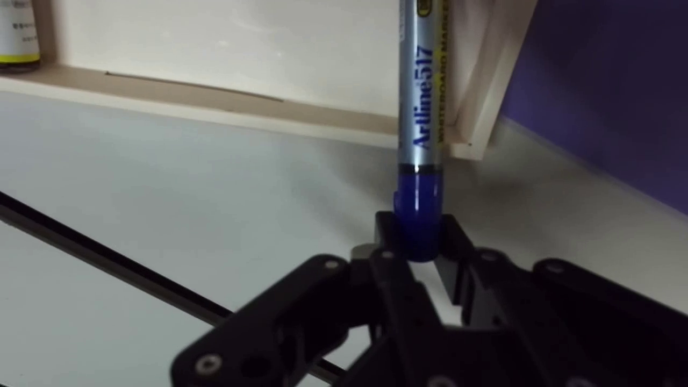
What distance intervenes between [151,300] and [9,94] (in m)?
0.135

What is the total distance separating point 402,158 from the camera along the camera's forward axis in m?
0.152

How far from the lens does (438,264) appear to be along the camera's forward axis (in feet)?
0.533

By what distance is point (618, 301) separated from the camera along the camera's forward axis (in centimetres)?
10.4

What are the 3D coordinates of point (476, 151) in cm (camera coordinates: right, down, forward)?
(5.5, -1.9, 16.7)

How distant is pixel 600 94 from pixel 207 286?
0.234 meters

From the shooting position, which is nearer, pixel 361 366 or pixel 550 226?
pixel 361 366

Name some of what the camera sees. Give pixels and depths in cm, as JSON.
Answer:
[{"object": "white table", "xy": [162, 162], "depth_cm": 20.1}]

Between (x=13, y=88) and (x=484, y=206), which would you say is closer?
(x=13, y=88)

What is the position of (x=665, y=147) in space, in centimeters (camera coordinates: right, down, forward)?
(15.5, -2.4, 19.2)

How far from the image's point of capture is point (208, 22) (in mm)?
164

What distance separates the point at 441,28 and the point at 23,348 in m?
0.332

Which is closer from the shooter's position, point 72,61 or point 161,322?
point 72,61

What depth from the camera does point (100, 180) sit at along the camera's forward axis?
0.207 metres

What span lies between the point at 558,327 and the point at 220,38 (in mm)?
160

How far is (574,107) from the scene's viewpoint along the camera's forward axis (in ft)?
0.601

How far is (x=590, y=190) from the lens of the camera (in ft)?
0.676

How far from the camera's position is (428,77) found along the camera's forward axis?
0.138 meters
